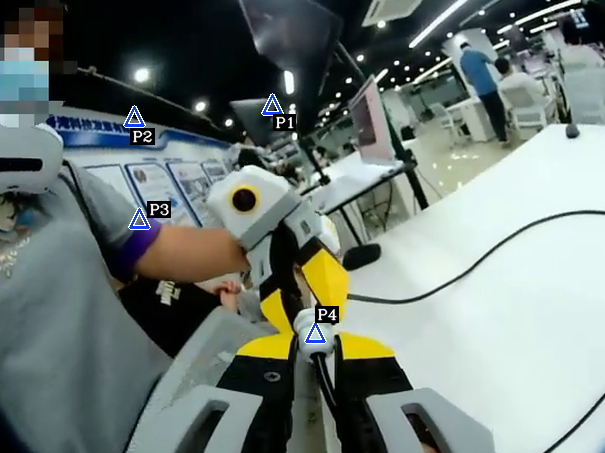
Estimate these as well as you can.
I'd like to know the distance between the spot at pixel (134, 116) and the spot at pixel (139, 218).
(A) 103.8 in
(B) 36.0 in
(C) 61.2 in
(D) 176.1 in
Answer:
(A) 103.8 in
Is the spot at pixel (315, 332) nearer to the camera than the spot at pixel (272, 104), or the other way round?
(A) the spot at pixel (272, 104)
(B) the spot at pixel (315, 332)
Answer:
(B) the spot at pixel (315, 332)
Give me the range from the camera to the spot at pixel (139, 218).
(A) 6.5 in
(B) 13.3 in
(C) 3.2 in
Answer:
(B) 13.3 in
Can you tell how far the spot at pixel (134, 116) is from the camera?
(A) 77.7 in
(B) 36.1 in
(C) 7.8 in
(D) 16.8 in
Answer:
(A) 77.7 in
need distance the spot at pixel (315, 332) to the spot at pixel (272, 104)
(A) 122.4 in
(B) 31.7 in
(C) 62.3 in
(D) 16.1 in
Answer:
(C) 62.3 in
